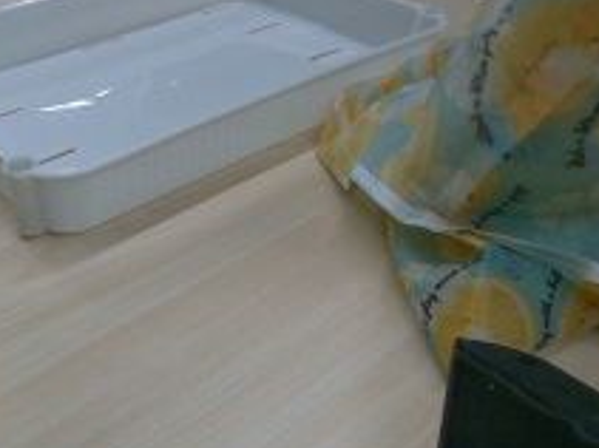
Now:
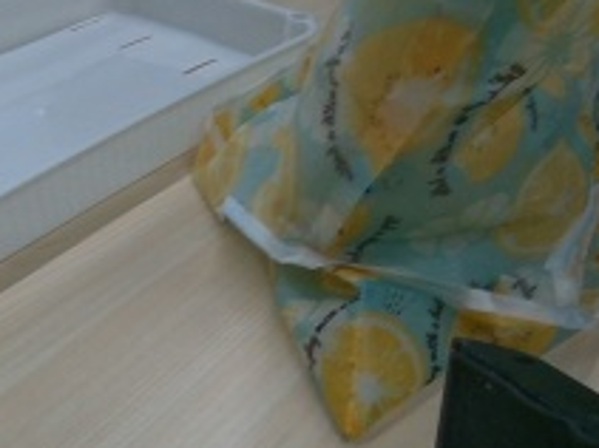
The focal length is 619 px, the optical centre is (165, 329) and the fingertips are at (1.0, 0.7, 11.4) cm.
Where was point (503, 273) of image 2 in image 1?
out of view
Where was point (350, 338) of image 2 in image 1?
[469, 296]
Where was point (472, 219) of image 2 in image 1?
out of view
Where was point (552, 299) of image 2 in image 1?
out of view
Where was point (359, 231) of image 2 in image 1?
[487, 198]
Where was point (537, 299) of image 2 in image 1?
out of view
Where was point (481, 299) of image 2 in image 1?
out of view
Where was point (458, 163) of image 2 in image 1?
[598, 136]
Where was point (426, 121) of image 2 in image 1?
[576, 89]
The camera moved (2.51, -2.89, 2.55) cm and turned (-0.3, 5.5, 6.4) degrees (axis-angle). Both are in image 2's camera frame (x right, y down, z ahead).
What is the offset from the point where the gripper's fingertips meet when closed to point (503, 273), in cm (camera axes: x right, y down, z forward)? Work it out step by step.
Same point in image 1: out of view, so can't triangulate
Depth: about 23.7 cm
Right of the camera: about 13.1 cm
Down from the camera: about -2.2 cm
From the fingertips = (right, down, depth) - fingertips = (13.1, -2.2, 23.7) - (1.0, 0.7, 11.4) = (12.1, -2.9, 12.3) cm
Between the fingers? no
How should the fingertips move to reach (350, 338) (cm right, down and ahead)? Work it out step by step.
Same point in image 1: (469, 296)
Lens distortion: small
Without the rotation = (469, 296) rotated by (0.3, -5.5, -6.4) degrees = (393, 265)
Disparity in y = 265 - 338 = -73 px
Pixels from centre = 265 - 329 = -64 px
Depth = (focal length * move down - pixels from centre * move ahead) / disparity = (619 * (-2.89) - (-64) * 2.55) / (-73) = (-1788.91 - (-163.2)) / (-73) = -1625.71 / (-73) = 22.3 cm
Right of the camera = (x - centre x) * depth / focal length = (350 - 165) * 22.3 / 619 = 6.7 cm
Down from the camera = (y - centre y) * depth / focal length = (338 - 329) * 22.3 / 619 = 0.3 cm
From the fingertips = (right, down, depth) - fingertips = (6.7, 0.3, 22.3) - (1.0, 0.7, 11.4) = (5.7, -0.4, 10.9) cm
Between the fingers? no
